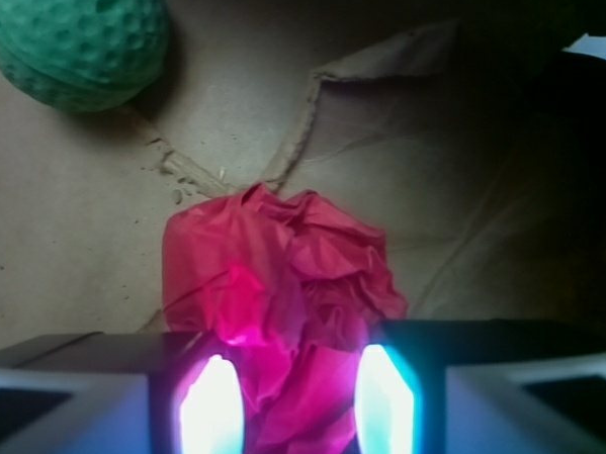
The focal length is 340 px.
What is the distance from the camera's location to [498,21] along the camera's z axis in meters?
0.087

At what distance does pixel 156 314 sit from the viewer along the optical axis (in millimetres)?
88

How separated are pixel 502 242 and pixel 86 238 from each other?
0.113m

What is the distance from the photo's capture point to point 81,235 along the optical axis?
0.283 ft

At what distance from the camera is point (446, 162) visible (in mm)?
91

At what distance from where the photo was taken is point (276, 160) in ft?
0.293

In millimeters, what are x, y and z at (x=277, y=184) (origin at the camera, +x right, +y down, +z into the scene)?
(-7, -11, 89)

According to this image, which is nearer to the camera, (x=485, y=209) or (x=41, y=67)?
(x=41, y=67)

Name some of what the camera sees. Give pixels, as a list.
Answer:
- red paper (287, 281)

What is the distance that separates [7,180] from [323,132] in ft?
0.292

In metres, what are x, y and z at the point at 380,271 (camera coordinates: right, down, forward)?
(0.020, 0.012, 0.088)

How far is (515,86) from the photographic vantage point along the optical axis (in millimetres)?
89

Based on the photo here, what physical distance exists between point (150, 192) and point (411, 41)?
0.266ft

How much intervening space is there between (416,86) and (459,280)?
52mm

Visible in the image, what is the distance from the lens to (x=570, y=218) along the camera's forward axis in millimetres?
88

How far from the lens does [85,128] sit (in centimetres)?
8.7

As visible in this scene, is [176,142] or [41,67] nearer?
[41,67]
